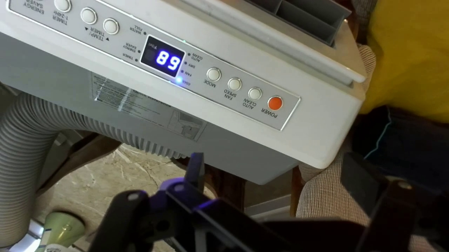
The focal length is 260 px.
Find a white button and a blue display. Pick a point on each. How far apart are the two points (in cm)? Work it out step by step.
White button: at (109, 23), depth ≈ 26.1 cm
Blue display: at (162, 57), depth ≈ 27.6 cm
Gap in the image plane ≈ 5.8 cm
Depth gap = 27.6 − 26.1 = 1.5 cm
Total distance = √(gap in the image plane² + depth gap²) = √(5.8² + 1.5²) = 6.0 cm
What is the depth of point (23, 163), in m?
0.701
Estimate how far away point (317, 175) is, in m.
0.700
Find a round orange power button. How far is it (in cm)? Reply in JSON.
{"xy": [275, 102], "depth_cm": 29.7}
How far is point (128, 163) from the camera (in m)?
0.757
